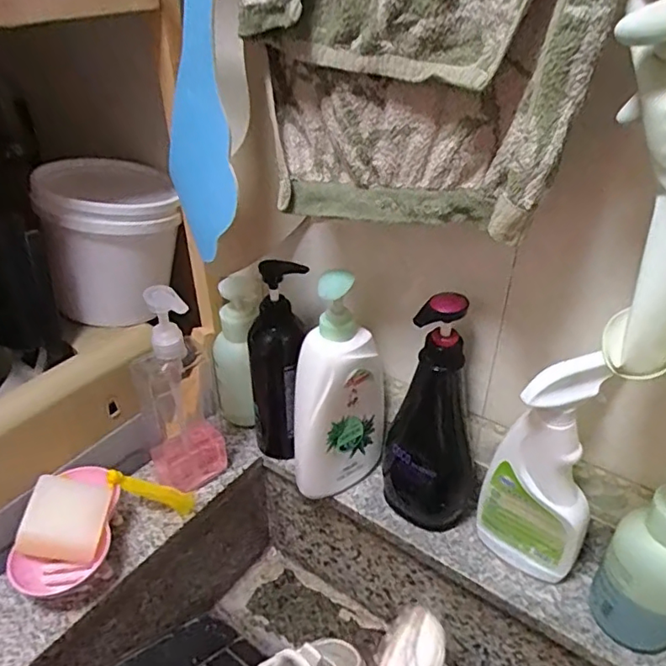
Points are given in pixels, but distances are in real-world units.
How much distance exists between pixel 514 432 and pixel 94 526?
0.408m

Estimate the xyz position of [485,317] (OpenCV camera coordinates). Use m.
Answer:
(0.145, -0.015, 0.543)

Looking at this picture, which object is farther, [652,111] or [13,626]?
[13,626]

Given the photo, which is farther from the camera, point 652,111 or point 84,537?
point 84,537

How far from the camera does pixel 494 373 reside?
0.562 meters

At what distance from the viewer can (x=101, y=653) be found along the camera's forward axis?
0.612 m

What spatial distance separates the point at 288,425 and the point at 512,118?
1.444 feet

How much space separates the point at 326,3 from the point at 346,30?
0.027m

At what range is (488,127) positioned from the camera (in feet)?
1.231

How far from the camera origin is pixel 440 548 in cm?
61.2

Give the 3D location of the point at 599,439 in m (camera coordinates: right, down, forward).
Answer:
(0.247, 0.098, 0.528)

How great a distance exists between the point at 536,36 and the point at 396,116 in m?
0.103

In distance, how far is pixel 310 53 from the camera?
0.409 meters

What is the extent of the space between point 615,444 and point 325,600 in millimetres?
467

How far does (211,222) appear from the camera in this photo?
18.80 inches

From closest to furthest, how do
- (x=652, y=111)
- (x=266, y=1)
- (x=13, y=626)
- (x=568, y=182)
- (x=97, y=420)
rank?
1. (x=652, y=111)
2. (x=266, y=1)
3. (x=568, y=182)
4. (x=13, y=626)
5. (x=97, y=420)

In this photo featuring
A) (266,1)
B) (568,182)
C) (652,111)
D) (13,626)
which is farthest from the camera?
(13,626)

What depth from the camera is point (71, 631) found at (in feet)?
1.830

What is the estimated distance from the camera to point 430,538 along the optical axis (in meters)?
0.624

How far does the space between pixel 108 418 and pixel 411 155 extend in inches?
18.84

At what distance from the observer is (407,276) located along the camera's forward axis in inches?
22.79

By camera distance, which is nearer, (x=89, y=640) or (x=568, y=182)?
(x=568, y=182)

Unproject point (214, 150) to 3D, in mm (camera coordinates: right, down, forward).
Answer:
(-92, -143, 445)
